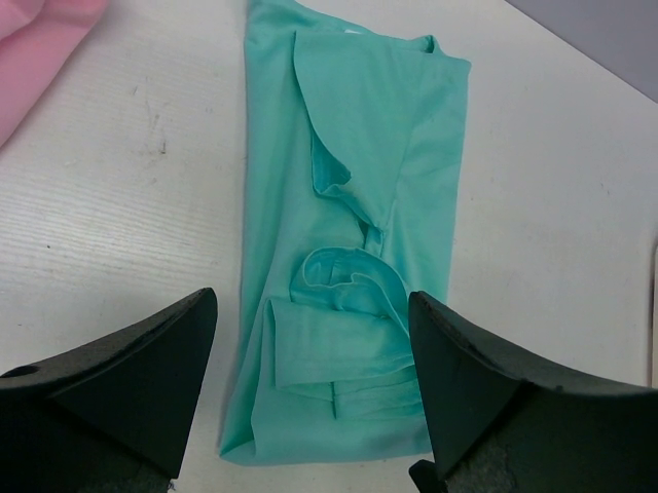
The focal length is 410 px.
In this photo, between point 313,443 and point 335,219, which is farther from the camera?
point 335,219

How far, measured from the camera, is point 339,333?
0.300m

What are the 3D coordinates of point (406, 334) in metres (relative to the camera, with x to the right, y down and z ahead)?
(0.064, 0.067, 0.324)

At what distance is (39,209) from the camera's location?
0.813ft

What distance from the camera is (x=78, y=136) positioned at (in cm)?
26.0

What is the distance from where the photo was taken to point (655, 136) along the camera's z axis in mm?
609

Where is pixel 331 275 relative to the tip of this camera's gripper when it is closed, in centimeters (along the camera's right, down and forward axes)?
(0.9, 0.1, 15.7)

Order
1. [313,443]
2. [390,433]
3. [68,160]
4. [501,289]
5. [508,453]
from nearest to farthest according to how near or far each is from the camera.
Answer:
[508,453]
[68,160]
[313,443]
[390,433]
[501,289]

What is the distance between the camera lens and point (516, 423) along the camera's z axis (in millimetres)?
65

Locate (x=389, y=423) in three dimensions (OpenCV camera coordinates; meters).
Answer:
(0.052, 0.144, 0.335)

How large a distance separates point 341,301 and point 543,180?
0.323 metres

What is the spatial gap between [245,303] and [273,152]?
0.380 ft

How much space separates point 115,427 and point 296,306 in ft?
0.696

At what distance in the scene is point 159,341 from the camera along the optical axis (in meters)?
0.099

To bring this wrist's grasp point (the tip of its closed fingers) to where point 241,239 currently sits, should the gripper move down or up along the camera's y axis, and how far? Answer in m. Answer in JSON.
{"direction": "up", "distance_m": 0.026}

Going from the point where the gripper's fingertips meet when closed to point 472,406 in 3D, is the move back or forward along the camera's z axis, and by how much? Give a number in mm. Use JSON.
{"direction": "back", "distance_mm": 65}

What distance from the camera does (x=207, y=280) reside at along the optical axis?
293mm

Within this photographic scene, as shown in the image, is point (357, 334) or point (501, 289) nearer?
point (357, 334)

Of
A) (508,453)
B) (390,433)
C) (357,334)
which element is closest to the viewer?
(508,453)

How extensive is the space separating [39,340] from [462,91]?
1.335ft

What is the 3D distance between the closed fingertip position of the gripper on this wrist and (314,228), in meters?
0.160

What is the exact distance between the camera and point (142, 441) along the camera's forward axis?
9.1 cm

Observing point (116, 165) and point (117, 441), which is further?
point (116, 165)

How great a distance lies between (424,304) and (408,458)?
0.980ft

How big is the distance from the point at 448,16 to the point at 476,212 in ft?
0.676

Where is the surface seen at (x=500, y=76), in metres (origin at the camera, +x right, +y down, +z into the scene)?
(0.195, -0.196, 0.450)

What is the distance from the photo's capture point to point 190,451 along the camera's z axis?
0.283 m
